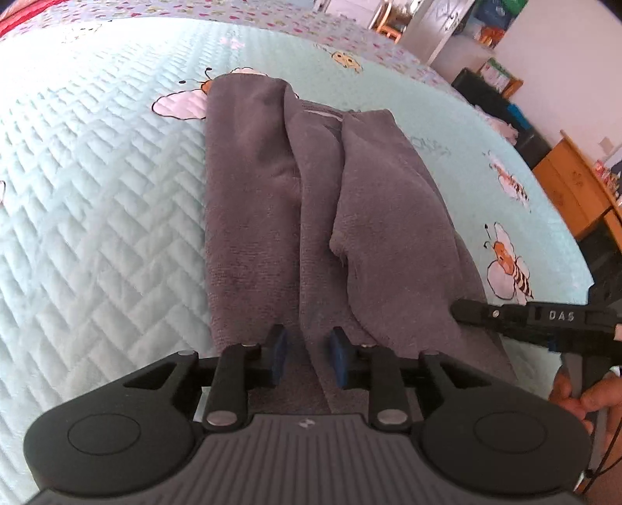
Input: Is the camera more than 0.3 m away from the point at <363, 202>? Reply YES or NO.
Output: NO
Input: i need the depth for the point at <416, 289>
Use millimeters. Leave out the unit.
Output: 174
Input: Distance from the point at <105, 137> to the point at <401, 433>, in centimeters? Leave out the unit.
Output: 27.7
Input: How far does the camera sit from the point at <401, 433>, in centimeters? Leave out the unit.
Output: 5.5
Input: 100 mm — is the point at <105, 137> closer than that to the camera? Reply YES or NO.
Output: NO
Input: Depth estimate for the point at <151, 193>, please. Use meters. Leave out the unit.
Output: 0.177
